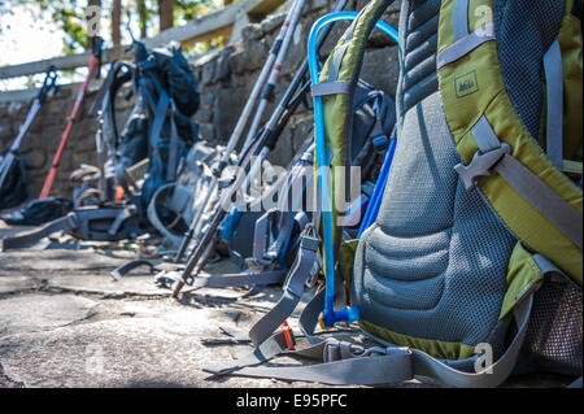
Query: Roughly how long would you say the plastic buckle at <480, 165> is, in millimetres? Number only.
Result: 65
Query: What's the minimum gripper opening that fits around the webbing strap at <379, 362>, in millimetres? Number only.
Result: 40
